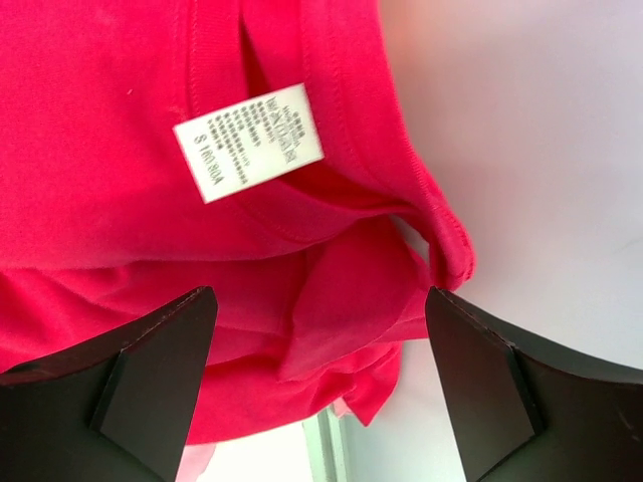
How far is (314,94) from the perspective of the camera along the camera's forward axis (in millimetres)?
128

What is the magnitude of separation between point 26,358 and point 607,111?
0.243m

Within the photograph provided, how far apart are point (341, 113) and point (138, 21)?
7.3cm

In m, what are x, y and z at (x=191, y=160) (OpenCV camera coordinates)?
(-0.039, -0.024, 0.120)

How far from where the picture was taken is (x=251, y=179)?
0.414 ft

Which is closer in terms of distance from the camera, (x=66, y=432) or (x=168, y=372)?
(x=66, y=432)

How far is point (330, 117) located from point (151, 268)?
0.089 metres

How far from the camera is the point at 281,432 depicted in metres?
0.293

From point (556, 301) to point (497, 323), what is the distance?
0.100m

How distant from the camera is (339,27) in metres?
0.124

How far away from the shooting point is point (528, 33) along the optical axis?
0.161 m

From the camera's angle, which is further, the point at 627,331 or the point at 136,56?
the point at 627,331

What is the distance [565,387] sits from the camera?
63mm

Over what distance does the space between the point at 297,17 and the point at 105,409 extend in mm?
121

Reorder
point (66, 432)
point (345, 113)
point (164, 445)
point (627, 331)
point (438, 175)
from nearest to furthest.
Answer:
point (66, 432) → point (164, 445) → point (345, 113) → point (627, 331) → point (438, 175)

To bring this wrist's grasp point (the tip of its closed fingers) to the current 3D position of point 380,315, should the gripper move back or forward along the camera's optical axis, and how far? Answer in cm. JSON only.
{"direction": "forward", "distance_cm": 2.7}

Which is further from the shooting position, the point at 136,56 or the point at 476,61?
the point at 476,61

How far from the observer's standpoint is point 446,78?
20.1 centimetres

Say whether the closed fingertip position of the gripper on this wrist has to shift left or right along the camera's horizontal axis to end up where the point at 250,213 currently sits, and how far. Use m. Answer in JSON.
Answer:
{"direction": "left", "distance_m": 0.024}

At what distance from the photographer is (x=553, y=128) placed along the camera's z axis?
0.162 m

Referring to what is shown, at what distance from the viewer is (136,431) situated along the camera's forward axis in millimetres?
88

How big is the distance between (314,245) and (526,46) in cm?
12.1

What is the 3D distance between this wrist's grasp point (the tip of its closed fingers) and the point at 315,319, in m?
0.026

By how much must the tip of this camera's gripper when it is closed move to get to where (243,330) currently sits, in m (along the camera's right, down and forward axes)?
(-0.036, 0.023, 0.041)

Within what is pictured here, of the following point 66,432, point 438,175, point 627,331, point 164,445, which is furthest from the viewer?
point 438,175

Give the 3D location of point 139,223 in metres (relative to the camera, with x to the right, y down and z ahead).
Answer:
(-0.063, -0.006, 0.138)

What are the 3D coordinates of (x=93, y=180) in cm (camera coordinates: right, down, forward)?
(-7.6, -2.0, 13.2)
